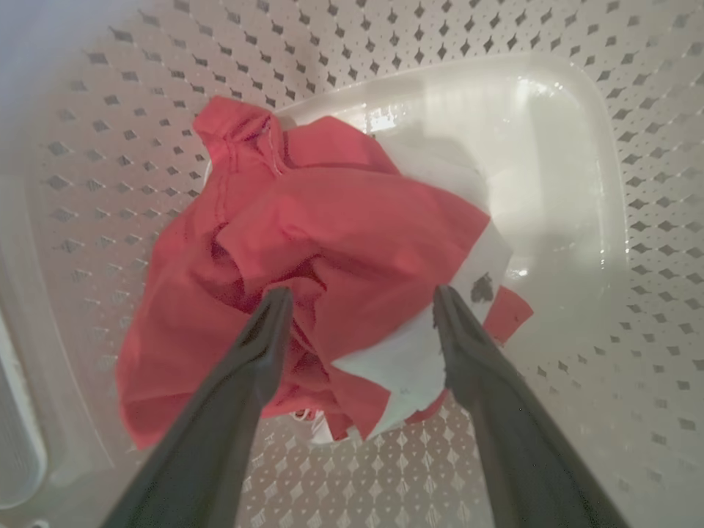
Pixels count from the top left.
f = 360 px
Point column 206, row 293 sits 6.6 inches from the camera.
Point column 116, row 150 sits 6.9 inches from the camera.
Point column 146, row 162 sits 7.6 inches from the camera.
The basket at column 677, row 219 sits 5.8 inches from the camera.
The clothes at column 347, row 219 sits 6.0 inches from the camera.
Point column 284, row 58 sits 6.3 inches from the camera.
